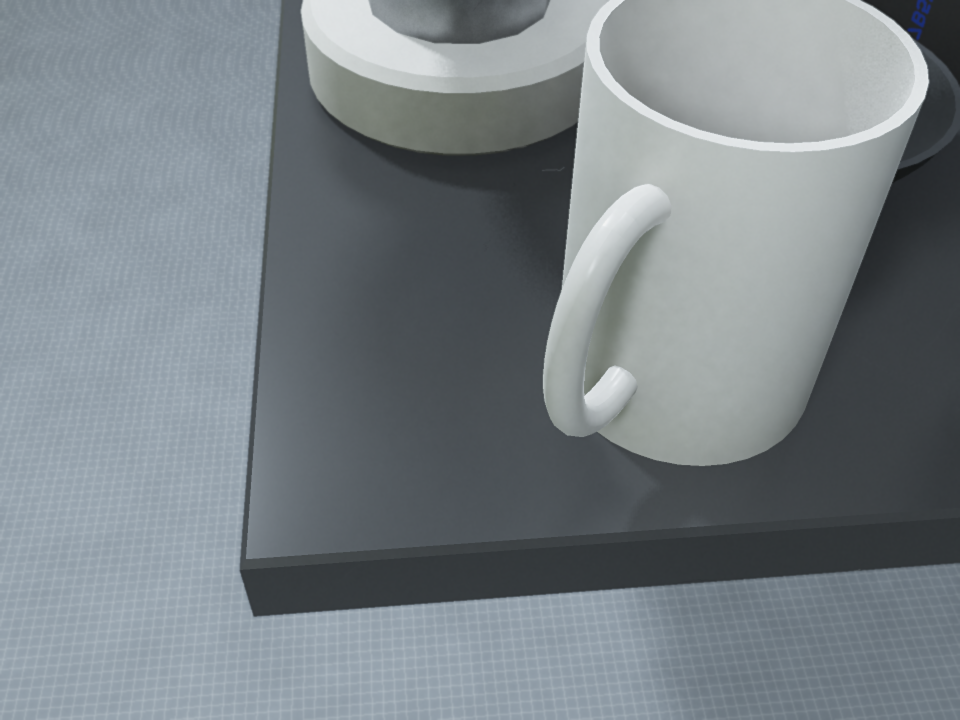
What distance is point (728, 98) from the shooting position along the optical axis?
0.300 meters

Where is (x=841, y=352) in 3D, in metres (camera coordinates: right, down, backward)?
(0.117, -0.002, -0.335)

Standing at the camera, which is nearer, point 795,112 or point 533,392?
point 795,112

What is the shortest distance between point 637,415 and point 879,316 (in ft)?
0.353

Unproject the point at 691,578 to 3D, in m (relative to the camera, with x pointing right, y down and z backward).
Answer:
(0.063, 0.065, -0.307)

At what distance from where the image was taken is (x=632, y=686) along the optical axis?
100.0 centimetres

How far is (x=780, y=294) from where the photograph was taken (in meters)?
0.253

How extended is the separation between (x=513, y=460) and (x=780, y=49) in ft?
0.452

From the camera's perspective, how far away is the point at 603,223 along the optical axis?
229mm

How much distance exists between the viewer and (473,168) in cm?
39.9

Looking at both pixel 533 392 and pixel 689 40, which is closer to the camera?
pixel 689 40

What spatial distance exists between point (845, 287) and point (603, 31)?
91mm

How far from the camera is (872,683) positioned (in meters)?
1.006

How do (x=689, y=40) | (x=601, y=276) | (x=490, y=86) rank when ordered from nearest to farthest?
(x=601, y=276) < (x=689, y=40) < (x=490, y=86)

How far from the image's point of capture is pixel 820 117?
0.947 feet

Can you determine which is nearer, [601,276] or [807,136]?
[601,276]

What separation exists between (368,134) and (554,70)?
7.6 cm

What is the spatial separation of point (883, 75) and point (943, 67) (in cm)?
15.2

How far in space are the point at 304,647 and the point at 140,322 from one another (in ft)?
1.699

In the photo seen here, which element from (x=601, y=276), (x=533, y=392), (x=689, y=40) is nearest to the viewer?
(x=601, y=276)

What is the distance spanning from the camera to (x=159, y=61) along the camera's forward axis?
1.734 m

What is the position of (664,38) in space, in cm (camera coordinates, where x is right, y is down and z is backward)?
(5.1, -8.8, -28.3)

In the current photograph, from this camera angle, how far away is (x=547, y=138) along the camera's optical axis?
1.342ft
